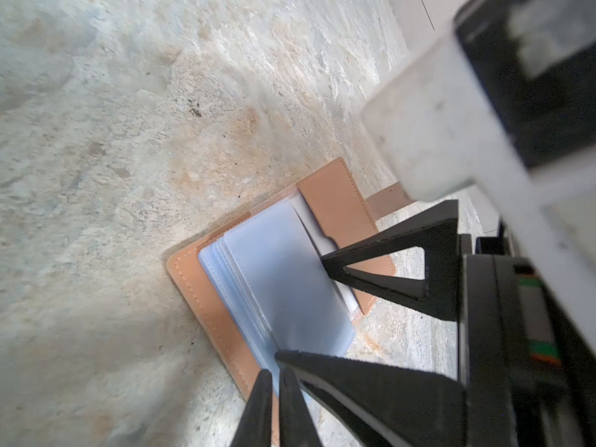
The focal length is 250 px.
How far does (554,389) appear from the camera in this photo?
6.6 cm

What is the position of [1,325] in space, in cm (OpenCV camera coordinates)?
(-9.7, 3.1, 7.0)

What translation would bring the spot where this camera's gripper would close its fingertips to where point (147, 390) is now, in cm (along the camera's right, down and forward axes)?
(-5.1, 0.7, 0.1)

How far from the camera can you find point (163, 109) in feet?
0.442

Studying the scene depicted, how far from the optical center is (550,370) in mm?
68

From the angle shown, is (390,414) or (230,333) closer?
(390,414)

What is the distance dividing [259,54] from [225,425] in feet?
0.788

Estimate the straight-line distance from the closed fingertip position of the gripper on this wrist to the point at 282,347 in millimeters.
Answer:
38

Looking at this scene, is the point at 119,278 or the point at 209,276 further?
the point at 209,276

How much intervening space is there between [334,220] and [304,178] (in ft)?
0.128

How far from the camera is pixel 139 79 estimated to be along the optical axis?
0.428ft

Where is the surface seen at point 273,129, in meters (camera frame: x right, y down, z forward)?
(-0.020, -0.067, 0.195)

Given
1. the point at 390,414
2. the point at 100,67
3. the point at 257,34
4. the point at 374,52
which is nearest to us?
the point at 390,414

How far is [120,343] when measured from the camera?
90mm

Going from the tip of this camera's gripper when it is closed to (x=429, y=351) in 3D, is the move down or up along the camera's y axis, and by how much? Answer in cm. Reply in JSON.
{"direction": "down", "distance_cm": 6.7}

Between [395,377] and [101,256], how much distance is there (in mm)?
117

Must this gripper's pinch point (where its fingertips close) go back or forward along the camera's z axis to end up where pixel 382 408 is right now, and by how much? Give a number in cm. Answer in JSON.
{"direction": "back", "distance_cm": 1.8}

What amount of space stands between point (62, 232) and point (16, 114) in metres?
0.047

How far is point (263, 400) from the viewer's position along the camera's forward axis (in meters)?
0.072

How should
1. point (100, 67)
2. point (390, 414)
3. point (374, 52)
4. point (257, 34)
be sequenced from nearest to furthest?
point (390, 414) → point (100, 67) → point (257, 34) → point (374, 52)

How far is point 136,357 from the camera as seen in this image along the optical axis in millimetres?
92

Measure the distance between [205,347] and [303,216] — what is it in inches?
4.02

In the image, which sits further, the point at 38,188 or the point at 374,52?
the point at 374,52

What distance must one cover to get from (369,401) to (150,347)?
0.283 feet

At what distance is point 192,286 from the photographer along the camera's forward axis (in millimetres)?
115

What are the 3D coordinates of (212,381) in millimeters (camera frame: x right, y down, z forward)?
(-40, 69, 110)

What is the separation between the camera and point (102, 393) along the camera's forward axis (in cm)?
8.2
